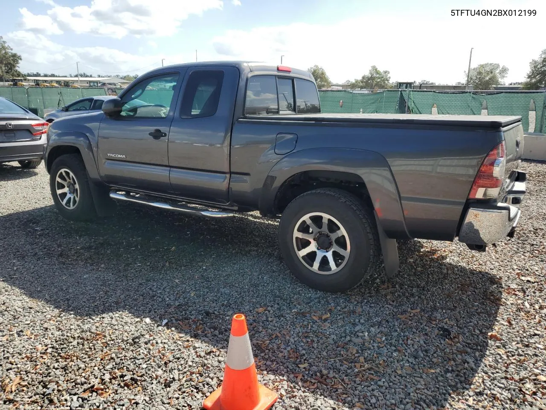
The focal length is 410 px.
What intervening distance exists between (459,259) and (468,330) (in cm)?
147

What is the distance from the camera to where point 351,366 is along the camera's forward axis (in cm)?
271

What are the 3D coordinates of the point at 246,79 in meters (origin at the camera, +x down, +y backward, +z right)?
(-1.29, -4.20, -0.27)

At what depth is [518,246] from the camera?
476cm

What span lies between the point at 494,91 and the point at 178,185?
12824 millimetres

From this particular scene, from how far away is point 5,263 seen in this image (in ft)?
14.1

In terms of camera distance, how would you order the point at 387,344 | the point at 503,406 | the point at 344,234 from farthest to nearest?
the point at 344,234 > the point at 387,344 > the point at 503,406

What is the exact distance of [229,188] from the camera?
13.6 ft

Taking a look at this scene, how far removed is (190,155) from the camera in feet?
14.1

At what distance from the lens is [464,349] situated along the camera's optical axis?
2.88 metres

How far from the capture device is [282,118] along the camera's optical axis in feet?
12.7

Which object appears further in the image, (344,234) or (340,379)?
(344,234)

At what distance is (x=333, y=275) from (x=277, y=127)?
142 centimetres

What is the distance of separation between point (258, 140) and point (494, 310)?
2506 millimetres

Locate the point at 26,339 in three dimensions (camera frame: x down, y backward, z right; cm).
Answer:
(97, -295, -178)

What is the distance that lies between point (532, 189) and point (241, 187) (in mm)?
6163

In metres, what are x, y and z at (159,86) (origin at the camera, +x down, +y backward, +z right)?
(-1.36, -4.71, -1.30)

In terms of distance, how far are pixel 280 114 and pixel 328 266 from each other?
1930mm

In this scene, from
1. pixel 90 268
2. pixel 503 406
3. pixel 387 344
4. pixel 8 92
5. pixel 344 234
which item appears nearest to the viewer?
pixel 503 406

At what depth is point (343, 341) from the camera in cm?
298

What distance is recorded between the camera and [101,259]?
443 cm

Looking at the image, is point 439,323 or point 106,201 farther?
point 106,201

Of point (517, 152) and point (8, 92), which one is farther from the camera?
point (8, 92)
